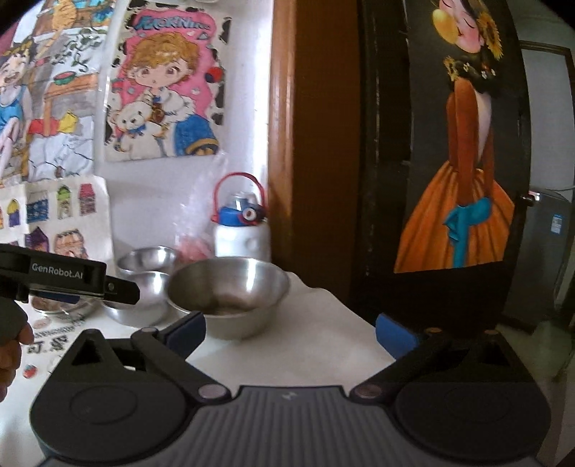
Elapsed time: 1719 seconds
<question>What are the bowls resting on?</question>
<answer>They are on a white tabletop.</answer>
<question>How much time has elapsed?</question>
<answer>1719 seconds have elapsed.</answer>
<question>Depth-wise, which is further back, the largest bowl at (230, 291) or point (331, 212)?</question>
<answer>Point (331, 212) is further.</answer>
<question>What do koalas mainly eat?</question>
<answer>Koalas mainly eat eucalyptus leaves.</answer>
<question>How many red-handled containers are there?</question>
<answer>There is one red-handled container.</answer>
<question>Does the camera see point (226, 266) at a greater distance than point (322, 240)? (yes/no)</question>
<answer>No</answer>
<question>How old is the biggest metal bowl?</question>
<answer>Can't tell from the photo.</answer>
